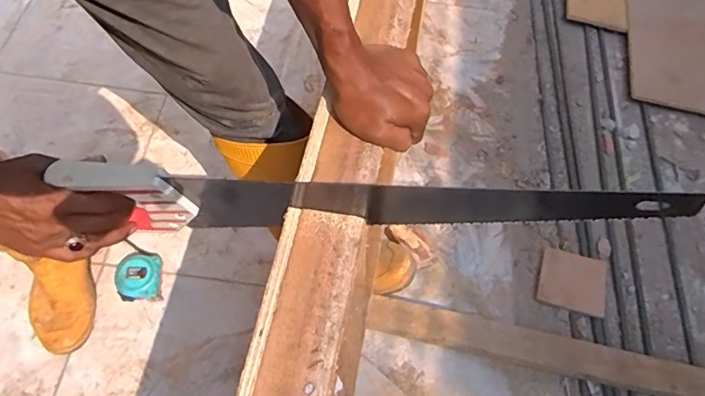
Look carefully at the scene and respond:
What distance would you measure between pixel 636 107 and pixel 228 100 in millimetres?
1012

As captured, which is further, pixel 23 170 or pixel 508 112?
pixel 508 112

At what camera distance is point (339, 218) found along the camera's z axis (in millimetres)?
425

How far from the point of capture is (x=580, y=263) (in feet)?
3.157

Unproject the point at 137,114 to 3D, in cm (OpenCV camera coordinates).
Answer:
(-46.8, -18.2, 109.4)

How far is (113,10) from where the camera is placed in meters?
0.494

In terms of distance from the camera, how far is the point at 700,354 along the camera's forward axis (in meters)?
0.912

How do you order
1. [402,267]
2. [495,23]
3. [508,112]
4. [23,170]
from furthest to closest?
[495,23] → [508,112] → [402,267] → [23,170]

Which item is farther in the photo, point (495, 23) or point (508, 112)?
point (495, 23)

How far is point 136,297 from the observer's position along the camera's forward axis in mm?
878

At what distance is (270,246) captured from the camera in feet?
3.198

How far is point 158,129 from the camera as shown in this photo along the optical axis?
1.076 metres

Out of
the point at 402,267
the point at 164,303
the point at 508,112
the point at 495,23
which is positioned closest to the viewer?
the point at 402,267

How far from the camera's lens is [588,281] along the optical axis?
0.944 m

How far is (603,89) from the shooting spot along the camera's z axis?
1.194 metres

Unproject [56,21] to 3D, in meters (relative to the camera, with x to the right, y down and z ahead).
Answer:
(-0.711, -0.424, 1.207)

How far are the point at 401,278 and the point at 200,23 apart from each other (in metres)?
0.487

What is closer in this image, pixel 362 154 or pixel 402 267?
pixel 362 154

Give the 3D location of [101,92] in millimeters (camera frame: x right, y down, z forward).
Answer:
(-557, -234, 1111)

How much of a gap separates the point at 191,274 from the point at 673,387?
850 millimetres

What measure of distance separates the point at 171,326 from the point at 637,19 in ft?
4.214

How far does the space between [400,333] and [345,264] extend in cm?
50.2

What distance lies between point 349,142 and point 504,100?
32.10 inches
